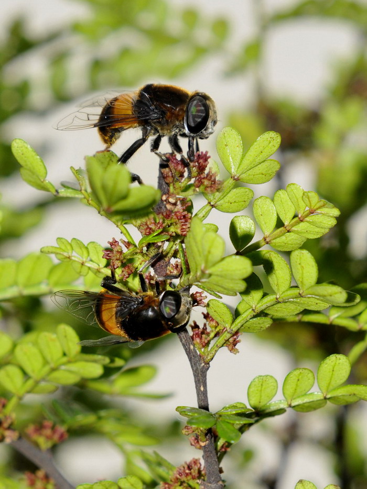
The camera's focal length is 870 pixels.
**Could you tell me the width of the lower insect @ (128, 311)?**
Maybe 0.6 centimeters.

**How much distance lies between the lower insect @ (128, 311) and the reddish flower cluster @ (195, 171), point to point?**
Approximately 2.0 centimeters.

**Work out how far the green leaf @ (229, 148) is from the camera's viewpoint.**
Roughly 8.6 centimeters from the viewpoint.

